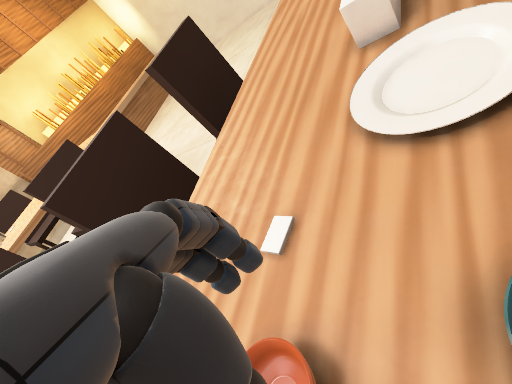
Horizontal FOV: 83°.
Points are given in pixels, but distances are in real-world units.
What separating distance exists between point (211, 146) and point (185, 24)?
137.8cm

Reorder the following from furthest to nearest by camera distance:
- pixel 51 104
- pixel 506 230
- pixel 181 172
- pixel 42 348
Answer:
pixel 51 104, pixel 181 172, pixel 506 230, pixel 42 348

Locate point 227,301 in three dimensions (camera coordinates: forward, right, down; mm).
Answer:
(424, -41, 159)

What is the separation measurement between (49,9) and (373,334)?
6373mm

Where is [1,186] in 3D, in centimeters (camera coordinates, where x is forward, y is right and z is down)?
(384.8, -335.7, -7.3)

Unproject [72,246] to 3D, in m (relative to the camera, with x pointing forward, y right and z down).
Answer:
(0.069, -0.043, 0.013)

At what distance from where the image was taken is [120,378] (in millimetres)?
61

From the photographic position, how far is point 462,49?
40.7 cm

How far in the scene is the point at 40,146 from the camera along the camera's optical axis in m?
4.25

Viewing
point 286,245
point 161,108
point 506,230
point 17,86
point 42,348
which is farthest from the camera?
point 161,108

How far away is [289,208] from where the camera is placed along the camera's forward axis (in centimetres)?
45.3

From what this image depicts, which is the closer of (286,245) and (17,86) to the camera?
(286,245)

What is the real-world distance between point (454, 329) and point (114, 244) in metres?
0.28

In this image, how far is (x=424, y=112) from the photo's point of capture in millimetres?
383

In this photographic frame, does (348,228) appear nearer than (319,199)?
Yes

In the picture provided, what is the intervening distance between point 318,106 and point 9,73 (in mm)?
5260

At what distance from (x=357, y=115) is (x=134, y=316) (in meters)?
0.45

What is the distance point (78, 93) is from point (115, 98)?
1.781ft

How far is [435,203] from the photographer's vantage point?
31.3 centimetres

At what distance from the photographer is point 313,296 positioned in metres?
0.34

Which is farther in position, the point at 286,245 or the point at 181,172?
the point at 181,172

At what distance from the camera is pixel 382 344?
26.9cm

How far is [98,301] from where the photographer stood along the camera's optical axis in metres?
0.06
